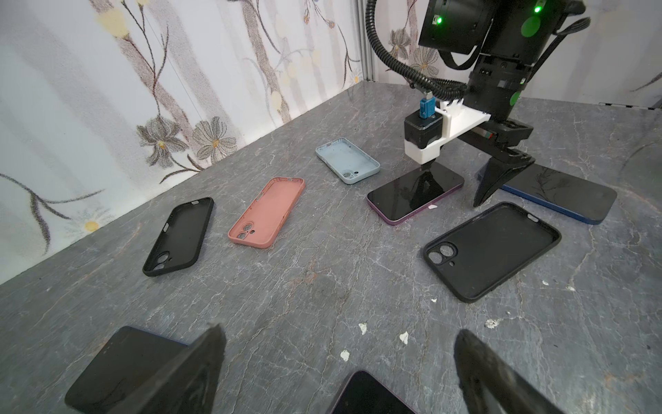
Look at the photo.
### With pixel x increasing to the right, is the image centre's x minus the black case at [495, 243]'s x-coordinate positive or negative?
Negative

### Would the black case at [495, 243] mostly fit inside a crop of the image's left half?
No

